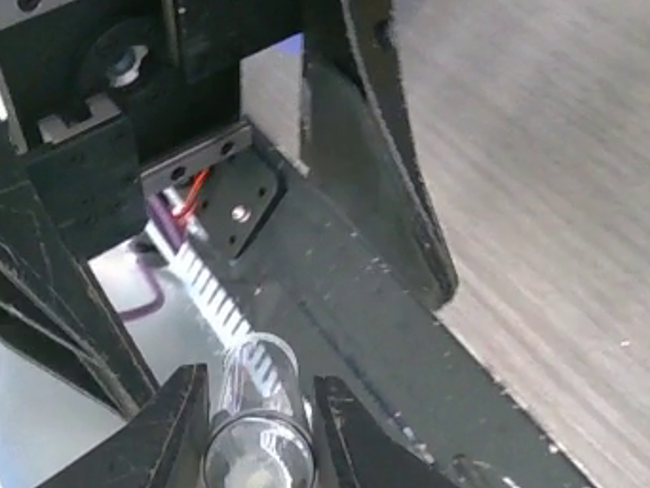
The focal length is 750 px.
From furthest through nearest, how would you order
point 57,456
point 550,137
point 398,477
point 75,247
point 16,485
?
point 16,485, point 57,456, point 550,137, point 75,247, point 398,477

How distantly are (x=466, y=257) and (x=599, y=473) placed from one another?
125 millimetres

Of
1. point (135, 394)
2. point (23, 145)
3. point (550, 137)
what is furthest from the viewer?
point (550, 137)

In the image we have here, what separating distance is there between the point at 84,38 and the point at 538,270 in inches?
10.03

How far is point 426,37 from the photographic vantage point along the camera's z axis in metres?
0.43

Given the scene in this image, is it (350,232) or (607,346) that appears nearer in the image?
(607,346)

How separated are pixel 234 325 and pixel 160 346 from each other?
8.5 cm

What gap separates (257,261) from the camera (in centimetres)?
49.8

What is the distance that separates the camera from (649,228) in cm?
34.3

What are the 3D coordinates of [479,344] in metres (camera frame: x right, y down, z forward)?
(0.080, 0.053, 0.390)

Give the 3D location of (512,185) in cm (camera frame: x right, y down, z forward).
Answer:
(9.4, -2.9, 38.9)

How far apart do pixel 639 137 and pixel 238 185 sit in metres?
0.26

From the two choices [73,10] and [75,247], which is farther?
[75,247]

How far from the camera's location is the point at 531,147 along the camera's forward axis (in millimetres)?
384

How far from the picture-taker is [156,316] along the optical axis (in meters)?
0.56

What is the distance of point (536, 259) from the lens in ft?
1.23

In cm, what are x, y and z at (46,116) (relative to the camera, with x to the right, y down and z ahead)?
(-7.6, -3.5, 20.2)

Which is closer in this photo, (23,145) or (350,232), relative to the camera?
(23,145)

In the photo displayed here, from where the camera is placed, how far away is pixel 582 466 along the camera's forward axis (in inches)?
13.78

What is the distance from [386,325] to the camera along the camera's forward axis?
0.43 meters

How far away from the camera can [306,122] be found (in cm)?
24.8

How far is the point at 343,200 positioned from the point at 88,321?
0.10 metres

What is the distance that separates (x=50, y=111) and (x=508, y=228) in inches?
9.90
